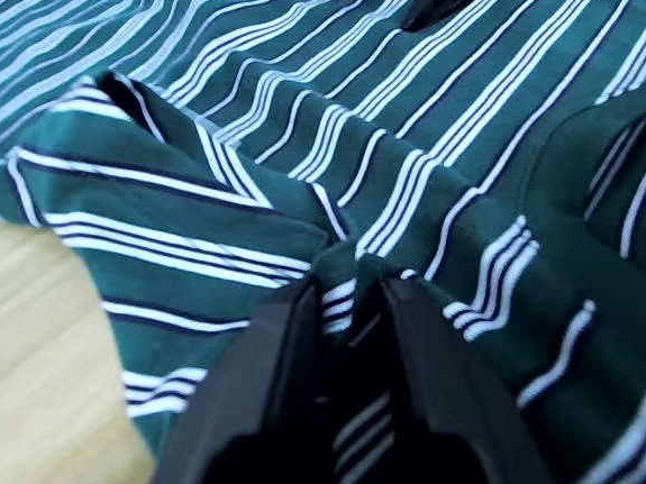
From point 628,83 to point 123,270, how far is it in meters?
0.212

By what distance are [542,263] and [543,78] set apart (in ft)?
0.323

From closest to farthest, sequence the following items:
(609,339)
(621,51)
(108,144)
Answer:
(609,339) → (108,144) → (621,51)

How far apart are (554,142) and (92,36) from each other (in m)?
0.257

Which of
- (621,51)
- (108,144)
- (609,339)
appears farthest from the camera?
(621,51)

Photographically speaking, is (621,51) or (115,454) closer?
(115,454)

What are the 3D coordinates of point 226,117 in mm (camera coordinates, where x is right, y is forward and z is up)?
(-45, 163, 57)

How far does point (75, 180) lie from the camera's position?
0.112 metres

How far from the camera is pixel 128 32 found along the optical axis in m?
0.213

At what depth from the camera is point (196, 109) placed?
0.168 metres

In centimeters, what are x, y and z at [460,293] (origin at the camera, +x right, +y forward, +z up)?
(4.0, 10.0, -1.5)

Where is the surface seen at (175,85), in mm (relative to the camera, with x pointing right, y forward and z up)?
(-74, 178, 78)

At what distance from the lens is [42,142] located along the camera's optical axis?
0.385ft

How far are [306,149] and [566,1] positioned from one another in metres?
0.166

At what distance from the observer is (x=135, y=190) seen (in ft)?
0.366

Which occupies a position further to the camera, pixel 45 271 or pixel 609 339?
pixel 45 271

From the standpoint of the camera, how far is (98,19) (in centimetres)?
22.6

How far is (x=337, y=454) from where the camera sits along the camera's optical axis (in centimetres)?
8.1

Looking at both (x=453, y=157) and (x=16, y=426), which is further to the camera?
(x=453, y=157)

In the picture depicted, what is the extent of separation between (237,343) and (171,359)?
4.0 cm

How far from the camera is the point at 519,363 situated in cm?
8.5

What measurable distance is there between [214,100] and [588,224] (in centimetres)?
16.5

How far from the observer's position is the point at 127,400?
9.7 centimetres
